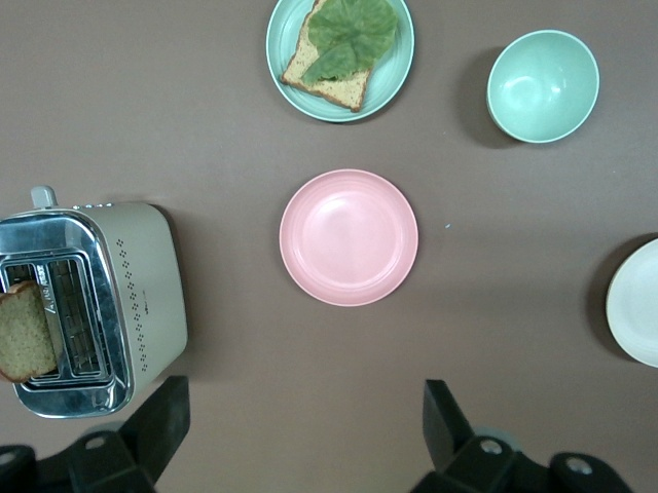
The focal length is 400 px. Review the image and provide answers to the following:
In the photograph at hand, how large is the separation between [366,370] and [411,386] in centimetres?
7.5

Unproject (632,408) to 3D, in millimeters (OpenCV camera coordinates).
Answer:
(457, 240, 601)

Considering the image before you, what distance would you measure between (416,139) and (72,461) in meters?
0.544

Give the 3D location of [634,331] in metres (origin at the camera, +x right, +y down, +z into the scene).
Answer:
(0.431, 0.115, 0.562)

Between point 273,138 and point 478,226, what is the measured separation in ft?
1.062

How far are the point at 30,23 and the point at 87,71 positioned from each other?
0.103 meters

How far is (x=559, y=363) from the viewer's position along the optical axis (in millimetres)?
599

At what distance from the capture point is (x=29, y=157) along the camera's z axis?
60.8 centimetres

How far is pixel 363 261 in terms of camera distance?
59.6 cm

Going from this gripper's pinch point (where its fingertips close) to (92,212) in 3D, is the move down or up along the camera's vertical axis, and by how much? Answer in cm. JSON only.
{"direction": "up", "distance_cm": 10.8}

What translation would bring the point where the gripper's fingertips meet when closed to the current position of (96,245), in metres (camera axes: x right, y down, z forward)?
(-0.254, -0.068, 0.278)

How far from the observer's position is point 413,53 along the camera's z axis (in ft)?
1.796

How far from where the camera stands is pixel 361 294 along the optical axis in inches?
23.49

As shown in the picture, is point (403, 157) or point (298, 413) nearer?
point (403, 157)

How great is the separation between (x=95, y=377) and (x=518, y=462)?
512mm

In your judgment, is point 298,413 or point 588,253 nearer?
point 588,253

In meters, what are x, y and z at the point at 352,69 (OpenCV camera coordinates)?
(0.027, -0.243, 0.530)

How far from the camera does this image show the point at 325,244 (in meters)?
0.597

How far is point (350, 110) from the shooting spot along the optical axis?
55.6cm

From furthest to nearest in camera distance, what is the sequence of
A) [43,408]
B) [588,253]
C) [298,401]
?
[298,401], [588,253], [43,408]

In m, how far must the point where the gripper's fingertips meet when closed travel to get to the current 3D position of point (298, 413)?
0.522

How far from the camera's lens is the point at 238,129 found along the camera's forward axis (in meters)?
0.581

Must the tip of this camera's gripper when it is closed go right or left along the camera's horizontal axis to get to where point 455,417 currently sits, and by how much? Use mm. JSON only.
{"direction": "right", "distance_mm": 48}

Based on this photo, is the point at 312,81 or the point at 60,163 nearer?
the point at 312,81

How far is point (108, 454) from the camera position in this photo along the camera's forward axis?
0.102m

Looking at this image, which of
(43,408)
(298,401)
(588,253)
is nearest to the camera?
(43,408)

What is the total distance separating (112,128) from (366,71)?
38.4 cm
